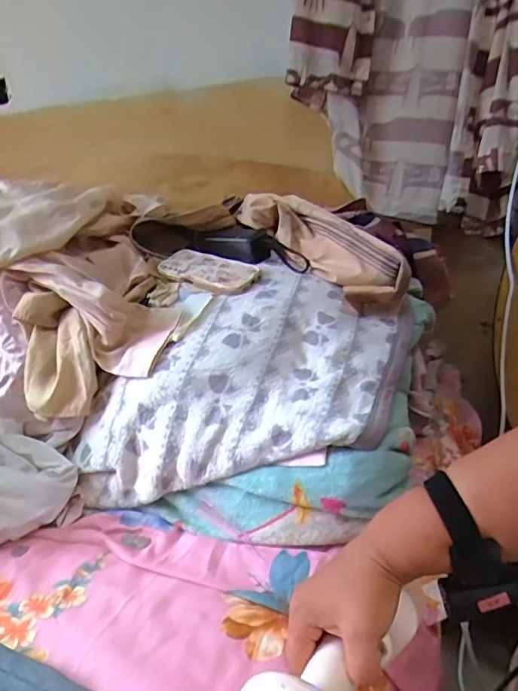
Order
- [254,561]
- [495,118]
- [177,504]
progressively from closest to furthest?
1. [254,561]
2. [177,504]
3. [495,118]

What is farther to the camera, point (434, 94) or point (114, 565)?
point (434, 94)

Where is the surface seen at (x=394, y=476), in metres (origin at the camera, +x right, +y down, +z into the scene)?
(0.156, 0.150, 0.593)

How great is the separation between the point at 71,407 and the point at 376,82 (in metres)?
1.127

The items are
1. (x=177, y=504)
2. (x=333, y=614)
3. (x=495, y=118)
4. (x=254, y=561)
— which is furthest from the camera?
(x=495, y=118)

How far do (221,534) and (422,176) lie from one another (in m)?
0.931

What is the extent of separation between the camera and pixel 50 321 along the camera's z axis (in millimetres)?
749

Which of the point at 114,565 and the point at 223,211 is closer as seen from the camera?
the point at 114,565

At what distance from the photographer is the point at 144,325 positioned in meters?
0.781

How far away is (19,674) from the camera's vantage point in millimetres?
458

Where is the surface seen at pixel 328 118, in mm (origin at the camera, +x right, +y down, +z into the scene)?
(164, -533, 1214)

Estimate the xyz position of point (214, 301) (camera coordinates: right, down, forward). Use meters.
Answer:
(-0.068, -0.067, 0.788)

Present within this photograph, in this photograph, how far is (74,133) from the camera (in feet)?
4.251

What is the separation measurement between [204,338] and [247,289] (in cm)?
13.6

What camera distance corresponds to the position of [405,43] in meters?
1.364

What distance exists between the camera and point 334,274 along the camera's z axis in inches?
32.01

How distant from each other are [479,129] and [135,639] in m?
1.214

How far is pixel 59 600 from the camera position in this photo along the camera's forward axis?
540mm

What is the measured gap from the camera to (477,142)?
1.153 meters

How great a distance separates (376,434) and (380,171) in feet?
2.640

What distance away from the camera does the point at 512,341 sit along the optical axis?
1040 millimetres

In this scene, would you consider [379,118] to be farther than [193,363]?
Yes

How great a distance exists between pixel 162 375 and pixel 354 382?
0.821 ft
